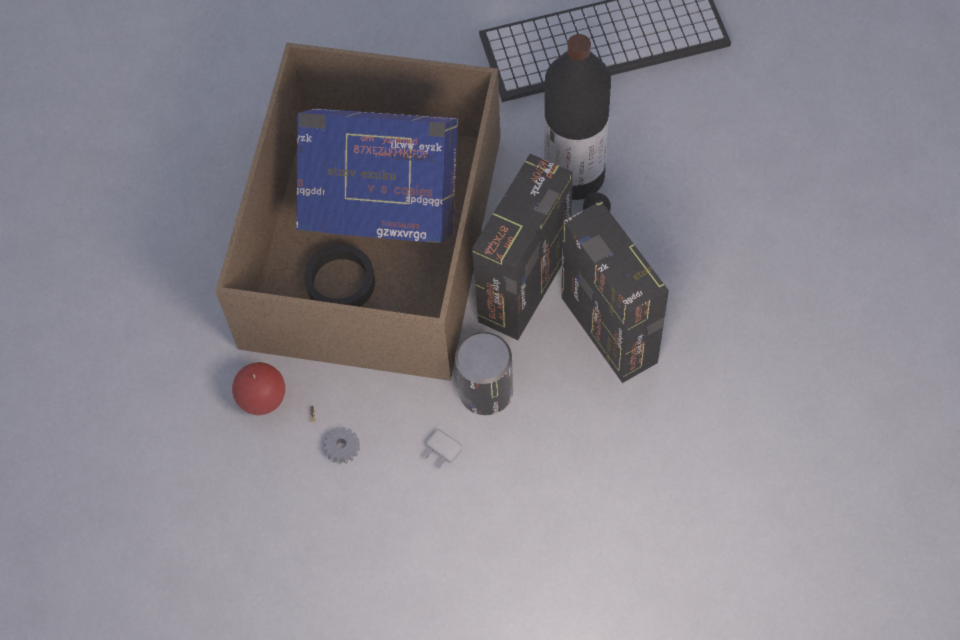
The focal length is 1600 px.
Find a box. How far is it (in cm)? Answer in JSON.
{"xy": [376, 175], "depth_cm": 212.9}
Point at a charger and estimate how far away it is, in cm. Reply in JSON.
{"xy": [442, 447], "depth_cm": 211.2}
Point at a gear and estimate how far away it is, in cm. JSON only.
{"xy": [341, 452], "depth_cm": 211.7}
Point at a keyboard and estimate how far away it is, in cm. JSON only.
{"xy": [610, 34], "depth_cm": 241.2}
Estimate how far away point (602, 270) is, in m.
2.006
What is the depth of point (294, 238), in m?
2.284
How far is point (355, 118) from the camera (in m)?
2.119
